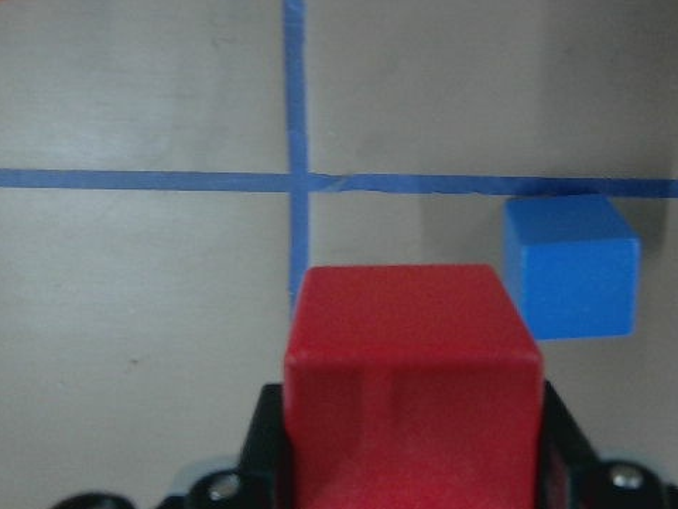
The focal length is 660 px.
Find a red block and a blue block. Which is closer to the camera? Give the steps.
Red block: at (414, 362), depth ≈ 12.4 cm
Blue block: at (571, 249), depth ≈ 27.4 cm
Depths: 12.4 < 27.4
Closer to the camera: red block
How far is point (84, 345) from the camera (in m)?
0.361
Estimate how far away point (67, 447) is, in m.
0.389
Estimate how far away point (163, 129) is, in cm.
31.4
